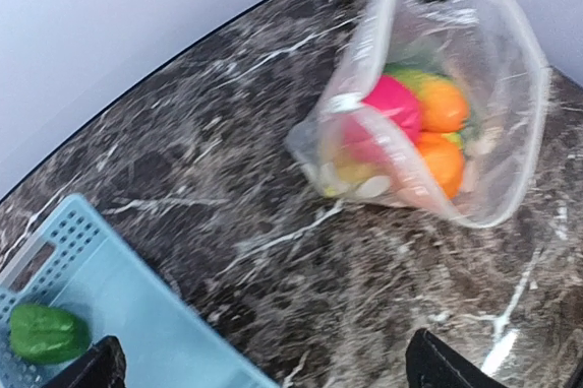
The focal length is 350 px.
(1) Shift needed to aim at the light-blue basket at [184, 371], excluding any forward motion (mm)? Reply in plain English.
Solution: 76 mm left and 213 mm down, then it's aligned.
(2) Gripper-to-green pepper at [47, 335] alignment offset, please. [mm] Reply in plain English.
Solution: It needs 220 mm left and 182 mm down.
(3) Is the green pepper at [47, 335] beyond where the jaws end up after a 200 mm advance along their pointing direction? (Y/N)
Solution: N.
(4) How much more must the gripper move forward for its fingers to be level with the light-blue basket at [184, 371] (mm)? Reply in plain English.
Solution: About 131 mm along the axis.
